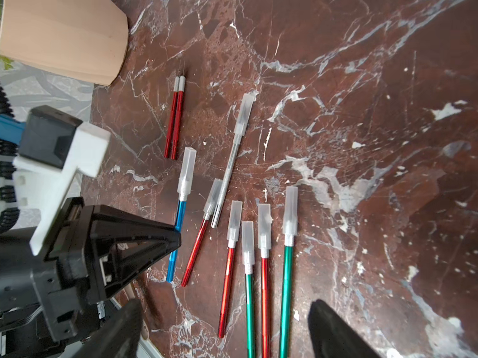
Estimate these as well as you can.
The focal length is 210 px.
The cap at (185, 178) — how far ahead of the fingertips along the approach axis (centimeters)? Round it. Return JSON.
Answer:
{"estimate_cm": 12}
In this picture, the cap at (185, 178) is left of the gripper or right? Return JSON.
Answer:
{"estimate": "left"}
